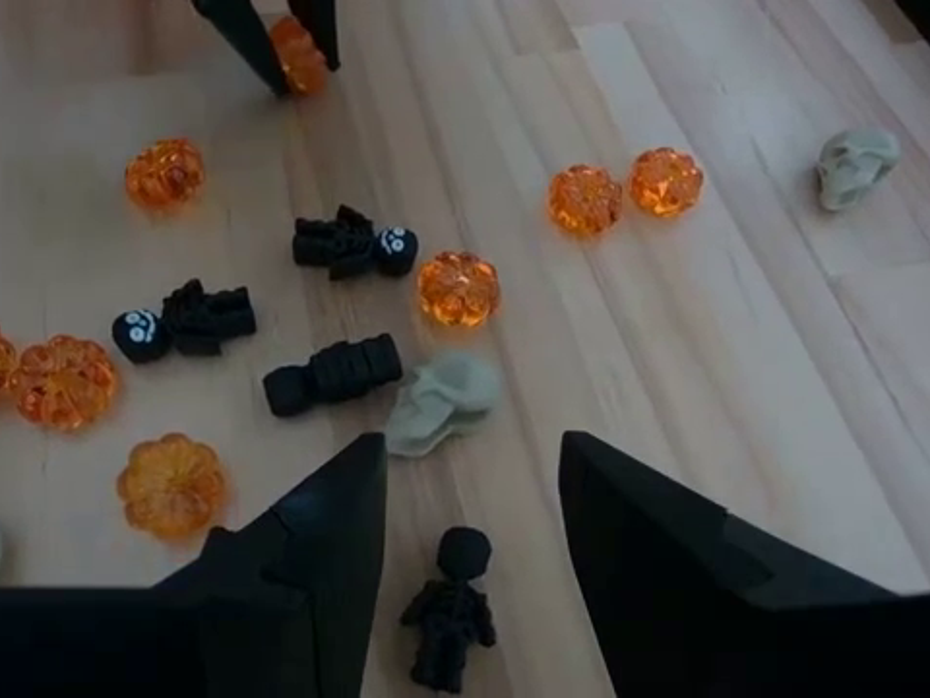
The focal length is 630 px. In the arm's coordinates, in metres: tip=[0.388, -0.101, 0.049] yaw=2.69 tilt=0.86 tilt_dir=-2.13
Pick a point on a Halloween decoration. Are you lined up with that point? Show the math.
Halloween decoration: at (349, 369)
Spot straight below the gripper: (429, 528)
Offset right in the picture ≈ -0.021 m
Offset up in the picture ≈ 0.036 m
Picture right, in the arm's axes = (cos(yaw), sin(yaw)) = (cos(2.69), sin(2.69)) = (-0.900, 0.436)
Picture up, in the arm's axes = (-sin(yaw), cos(yaw)) = (-0.436, -0.900)
Move = offset right × picture right + offset up × picture up = -0.021 × (-0.900, 0.436) + 0.036 × (-0.436, -0.900) = (0.003, -0.042) m
Target = tip + move = (0.388, -0.101) + (0.003, -0.042) = (0.391, -0.143) m
Distance to move = √(0.003² + (-0.042)²) = 0.042 m
Lined up (within 0.02 m)? 0.042 ≥ 0.02, so no
